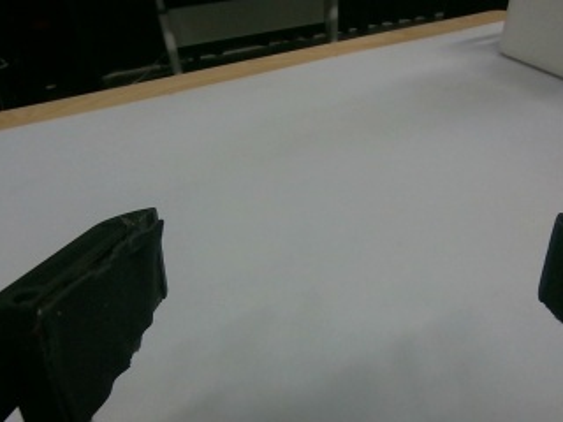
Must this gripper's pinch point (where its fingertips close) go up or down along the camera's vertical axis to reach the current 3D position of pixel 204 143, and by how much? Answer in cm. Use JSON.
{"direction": "up", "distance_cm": 6.4}

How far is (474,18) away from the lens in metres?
0.569

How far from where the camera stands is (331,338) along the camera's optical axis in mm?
184

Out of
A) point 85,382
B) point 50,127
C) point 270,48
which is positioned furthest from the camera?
point 270,48

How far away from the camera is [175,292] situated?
0.214 m

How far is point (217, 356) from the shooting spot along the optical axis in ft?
0.602

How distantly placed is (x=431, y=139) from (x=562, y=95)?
0.546 feet

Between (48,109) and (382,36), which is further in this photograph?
(382,36)

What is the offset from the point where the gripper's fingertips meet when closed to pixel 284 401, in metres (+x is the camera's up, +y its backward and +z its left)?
(-0.075, -0.053, 0.019)

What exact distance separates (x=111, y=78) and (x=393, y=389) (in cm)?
221.4

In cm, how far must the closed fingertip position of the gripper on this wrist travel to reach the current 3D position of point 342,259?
11.2

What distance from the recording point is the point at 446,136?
31.1cm

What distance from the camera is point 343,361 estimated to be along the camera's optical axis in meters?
0.175

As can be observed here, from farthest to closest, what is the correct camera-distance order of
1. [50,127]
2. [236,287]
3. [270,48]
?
[270,48]
[50,127]
[236,287]

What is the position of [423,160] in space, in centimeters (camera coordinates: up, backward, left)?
(3.9, -28.6, -11.0)

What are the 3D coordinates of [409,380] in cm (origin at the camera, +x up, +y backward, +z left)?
(-7.6, -16.5, -5.7)

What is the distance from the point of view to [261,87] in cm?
40.6

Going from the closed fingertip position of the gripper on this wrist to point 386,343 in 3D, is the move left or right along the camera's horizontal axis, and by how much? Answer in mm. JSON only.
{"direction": "right", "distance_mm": 30}

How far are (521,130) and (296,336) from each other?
267 millimetres

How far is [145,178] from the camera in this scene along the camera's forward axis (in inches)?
11.65

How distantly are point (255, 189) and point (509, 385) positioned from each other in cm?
19.1

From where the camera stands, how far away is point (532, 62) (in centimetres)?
39.7

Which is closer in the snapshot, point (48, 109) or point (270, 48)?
point (48, 109)

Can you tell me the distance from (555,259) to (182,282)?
18.3 cm

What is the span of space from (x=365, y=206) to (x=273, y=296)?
0.091 m

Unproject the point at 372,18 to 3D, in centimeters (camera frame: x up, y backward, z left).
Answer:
(124.0, -240.5, -58.4)

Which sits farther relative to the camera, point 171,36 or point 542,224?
point 171,36
